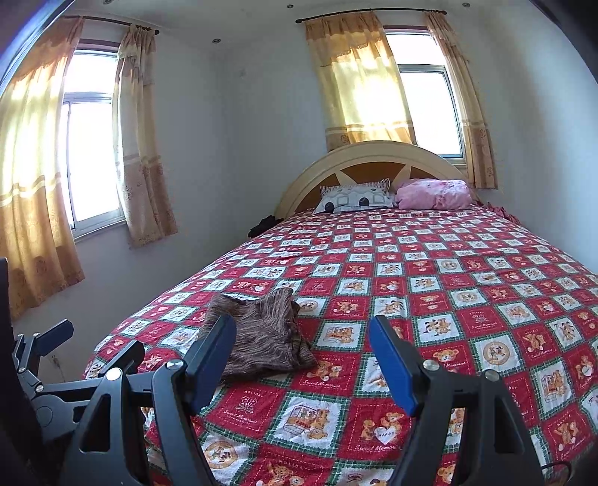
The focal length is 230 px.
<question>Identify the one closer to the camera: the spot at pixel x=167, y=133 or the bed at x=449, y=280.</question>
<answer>The bed at x=449, y=280.</answer>
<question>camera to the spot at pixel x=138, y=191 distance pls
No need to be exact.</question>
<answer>1.2 metres.</answer>
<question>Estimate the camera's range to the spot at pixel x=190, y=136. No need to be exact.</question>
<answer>1.7 metres.</answer>
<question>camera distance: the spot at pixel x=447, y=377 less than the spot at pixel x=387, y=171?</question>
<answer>Yes.</answer>
